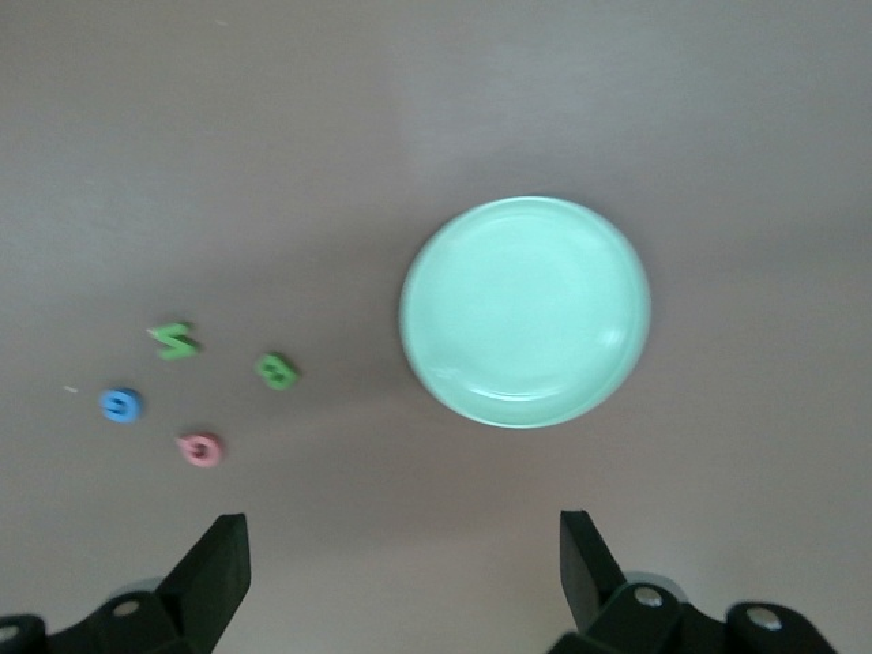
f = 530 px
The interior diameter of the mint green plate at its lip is 7.5 inches.
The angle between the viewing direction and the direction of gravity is 17 deg.
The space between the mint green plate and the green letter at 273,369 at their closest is 4.1 inches.
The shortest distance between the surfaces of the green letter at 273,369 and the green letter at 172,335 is 2.2 inches.
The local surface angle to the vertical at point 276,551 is 90 deg.
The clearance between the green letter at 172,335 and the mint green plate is 7.4 inches.
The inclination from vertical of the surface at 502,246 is 87 deg.
